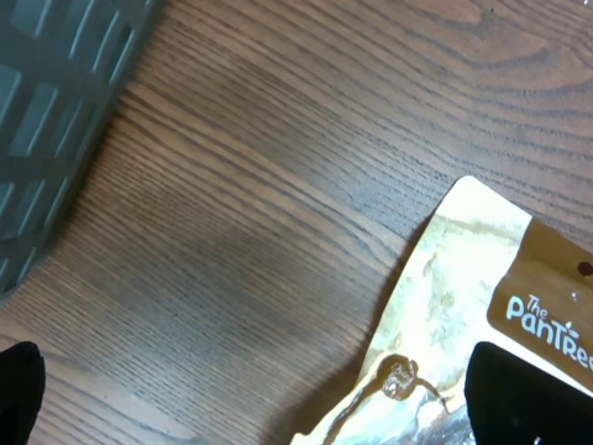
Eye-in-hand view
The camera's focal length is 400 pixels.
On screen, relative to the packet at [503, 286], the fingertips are lower.
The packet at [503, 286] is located 16.3 cm from the end effector's fingertips.
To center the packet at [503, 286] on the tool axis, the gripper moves 12.7 cm right and 4.3 cm down.
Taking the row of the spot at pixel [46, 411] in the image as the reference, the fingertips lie above it.
